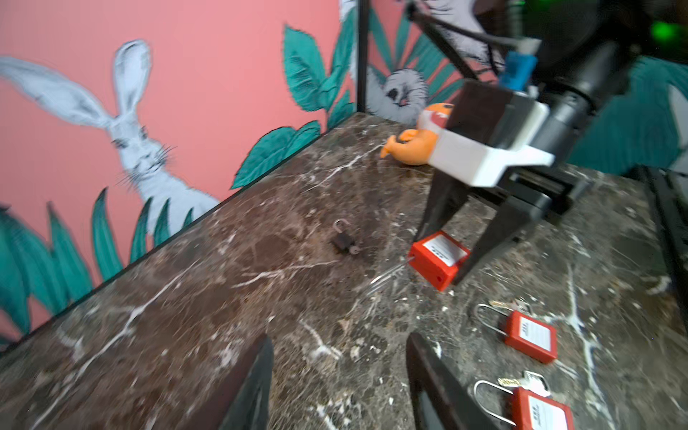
Suppose a light puff of air blows the small black padlock at (342, 240) slightly toward the camera's left. Do the small black padlock at (342, 240) and the red plastic padlock at (529, 335) end up closer together or further apart? further apart
Suppose a check flags an error unless the red plastic padlock at (529, 335) sits left of the gripper from the camera's view. Would the check pass? no
Zoomed in at the bottom of this image and scrolling up, which of the small black padlock at (342, 240) or the red plastic padlock at (529, 335) comes into view first? the red plastic padlock
